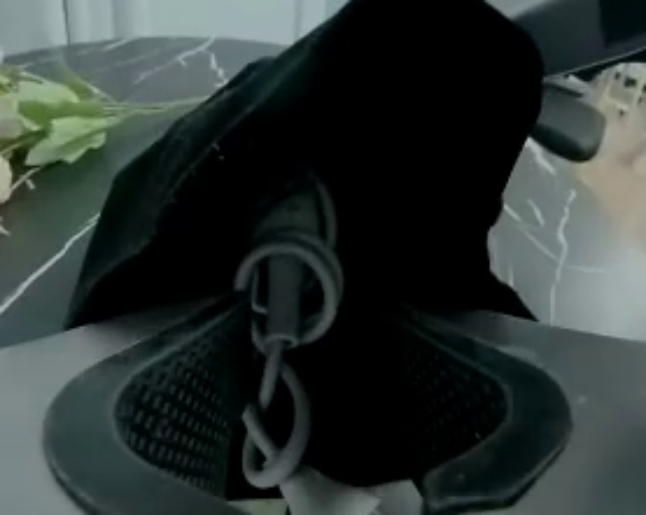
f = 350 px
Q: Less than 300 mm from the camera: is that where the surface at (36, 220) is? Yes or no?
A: Yes.
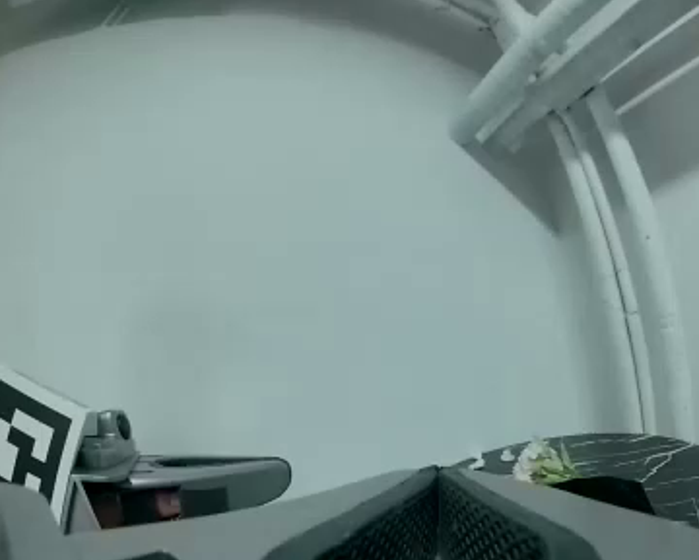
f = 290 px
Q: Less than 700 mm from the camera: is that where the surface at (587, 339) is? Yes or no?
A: No.
